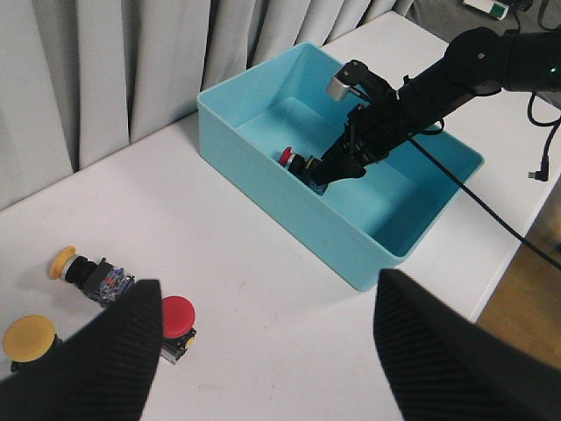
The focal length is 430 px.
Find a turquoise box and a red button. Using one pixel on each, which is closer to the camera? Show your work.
Turquoise box: at (359, 231), depth ≈ 45.2 cm
Red button: at (178, 310), depth ≈ 38.9 cm
Depths: 38.9 < 45.2
Closer to the camera: red button
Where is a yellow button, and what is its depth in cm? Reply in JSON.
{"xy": [30, 337], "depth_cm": 35.0}
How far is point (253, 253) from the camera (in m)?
0.526
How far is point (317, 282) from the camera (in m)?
0.521
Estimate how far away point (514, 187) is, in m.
0.707
